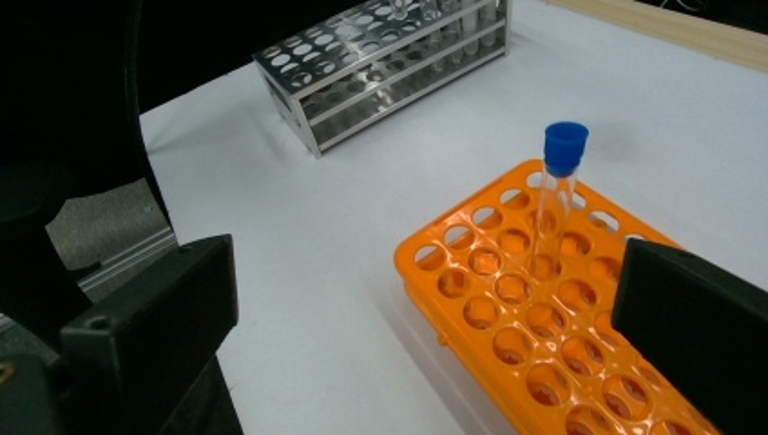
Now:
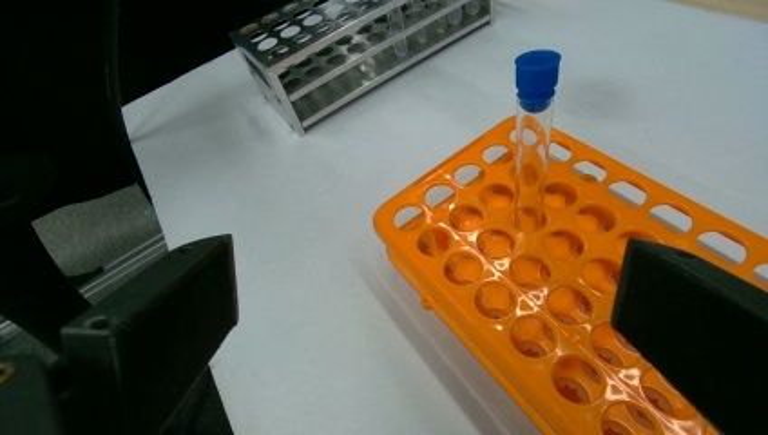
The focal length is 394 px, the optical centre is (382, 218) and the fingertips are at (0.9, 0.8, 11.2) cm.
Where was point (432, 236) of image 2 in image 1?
[451, 277]
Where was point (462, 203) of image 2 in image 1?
[481, 247]
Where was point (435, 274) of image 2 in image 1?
[454, 316]
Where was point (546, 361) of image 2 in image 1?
[560, 411]
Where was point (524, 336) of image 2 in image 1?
[536, 378]
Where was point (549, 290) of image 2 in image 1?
[564, 340]
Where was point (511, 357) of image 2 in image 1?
[527, 404]
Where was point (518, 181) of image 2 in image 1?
[536, 228]
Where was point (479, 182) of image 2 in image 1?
[496, 225]
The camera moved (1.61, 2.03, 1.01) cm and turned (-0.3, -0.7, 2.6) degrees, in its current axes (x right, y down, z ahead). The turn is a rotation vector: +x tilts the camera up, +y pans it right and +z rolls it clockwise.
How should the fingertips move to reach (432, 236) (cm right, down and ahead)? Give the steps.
Same point in image 1: (451, 277)
Lens distortion: small
Without the rotation = (451, 277) rotated by (0.3, 0.7, -2.6) degrees = (458, 272)
Shift in y = 272 - 236 = 36 px
Pixels from centre = 272 - 218 = 54 px
Depth = (focal length · move down - pixels from centre · move ahead) / shift = (394 · 2.03 - 54 · 1.01) / 36 = (799.82 - 54.54) / 36 = 745.28 / 36 = 20.7 cm
Right of the camera = (x - centre x) · depth / focal length = (432 - 382) · 20.7 / 394 = 2.6 cm
Down from the camera = (y - centre y) · depth / focal length = (236 - 218) · 20.7 / 394 = 0.9 cm
Offset = (right, down, depth) - fingertips = (2.6, 0.9, 20.7) - (0.9, 0.8, 11.2) = (1.7, 0.1, 9.5) cm
Would the fingertips close on that exact spot? no
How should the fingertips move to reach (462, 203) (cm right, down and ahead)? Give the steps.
Same point in image 1: (481, 247)
Lens distortion: small
Without the rotation = (481, 247) rotated by (0.3, 0.7, -2.6) degrees = (487, 240)
Shift in y = 240 - 203 = 37 px
Pixels from centre = 240 - 218 = 22 px
Depth = (focal length · move down - pixels from centre · move ahead) / shift = (394 · 2.03 - 22 · 1.01) / 37 = (799.82 - 22.22) / 37 = 777.6 / 37 = 21.0 cm
Right of the camera = (x - centre x) · depth / focal length = (462 - 382) · 21.0 / 394 = 4.3 cm
Down from the camera = (y - centre y) · depth / focal length = (203 - 218) · 21.0 / 394 = -0.8 cm
Offset = (right, down, depth) - fingertips = (4.3, -0.8, 21.0) - (0.9, 0.8, 11.2) = (3.4, -1.6, 9.8) cm
Would the fingertips close on that exact spot? no
